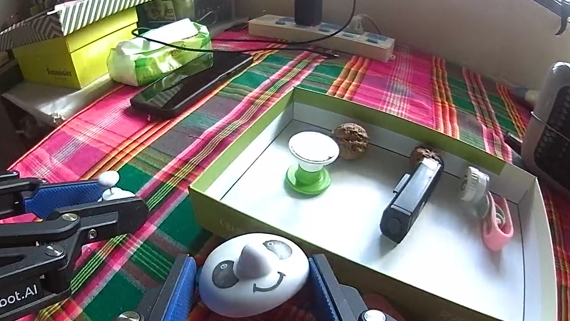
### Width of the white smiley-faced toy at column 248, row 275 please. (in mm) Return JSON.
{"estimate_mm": 44}

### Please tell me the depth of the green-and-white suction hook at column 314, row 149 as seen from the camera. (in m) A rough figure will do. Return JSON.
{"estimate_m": 0.19}

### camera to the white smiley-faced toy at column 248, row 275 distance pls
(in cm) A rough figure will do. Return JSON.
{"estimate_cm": 10}

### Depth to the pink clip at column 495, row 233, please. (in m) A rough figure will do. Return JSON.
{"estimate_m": 0.15}

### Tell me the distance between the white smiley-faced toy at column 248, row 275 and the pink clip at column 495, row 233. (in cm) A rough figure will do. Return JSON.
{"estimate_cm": 18}

